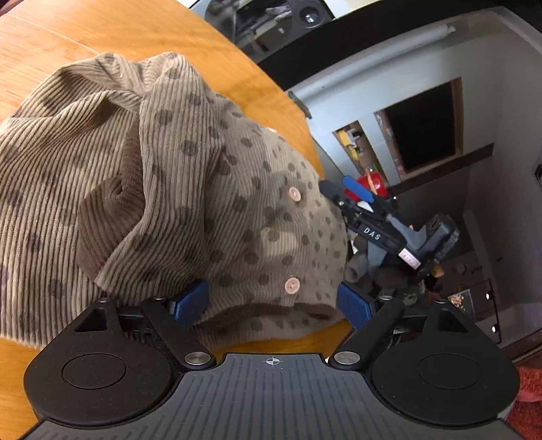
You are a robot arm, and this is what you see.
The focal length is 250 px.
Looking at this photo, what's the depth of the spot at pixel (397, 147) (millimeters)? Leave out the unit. 2906
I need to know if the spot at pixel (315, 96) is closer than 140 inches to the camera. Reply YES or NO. YES
